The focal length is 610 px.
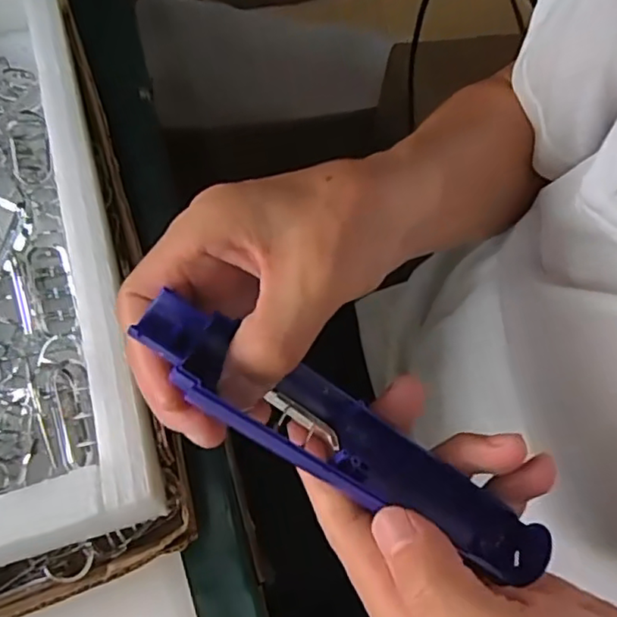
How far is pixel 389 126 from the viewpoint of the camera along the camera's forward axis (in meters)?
0.865

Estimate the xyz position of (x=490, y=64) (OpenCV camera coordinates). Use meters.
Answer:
(0.237, -0.319, 0.793)

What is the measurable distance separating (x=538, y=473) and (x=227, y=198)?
16.1 centimetres

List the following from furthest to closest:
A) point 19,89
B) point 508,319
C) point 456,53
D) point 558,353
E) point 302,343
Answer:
point 456,53 > point 19,89 > point 508,319 > point 558,353 > point 302,343

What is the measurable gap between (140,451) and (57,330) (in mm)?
87

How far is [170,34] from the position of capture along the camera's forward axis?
0.887 m

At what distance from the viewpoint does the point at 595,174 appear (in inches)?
11.12

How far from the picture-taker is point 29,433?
0.887 ft

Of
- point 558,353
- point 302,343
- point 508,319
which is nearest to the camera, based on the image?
point 302,343

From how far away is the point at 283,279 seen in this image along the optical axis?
218mm

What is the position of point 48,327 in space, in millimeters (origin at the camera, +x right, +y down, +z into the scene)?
(-130, 10, 303)

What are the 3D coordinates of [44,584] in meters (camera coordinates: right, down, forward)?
(-0.125, 0.131, 0.288)

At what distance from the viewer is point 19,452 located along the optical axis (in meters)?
0.268

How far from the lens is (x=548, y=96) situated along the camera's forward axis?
357 millimetres

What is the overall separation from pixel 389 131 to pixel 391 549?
748 mm

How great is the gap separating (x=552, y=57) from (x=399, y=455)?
0.812 ft

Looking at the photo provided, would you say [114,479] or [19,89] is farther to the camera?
[19,89]

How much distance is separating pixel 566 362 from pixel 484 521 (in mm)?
98

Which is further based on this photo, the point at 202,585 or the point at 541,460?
the point at 202,585

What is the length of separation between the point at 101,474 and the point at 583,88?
1.017ft

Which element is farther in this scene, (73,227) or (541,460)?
(73,227)

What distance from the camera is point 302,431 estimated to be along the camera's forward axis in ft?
0.794

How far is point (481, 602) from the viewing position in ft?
0.611
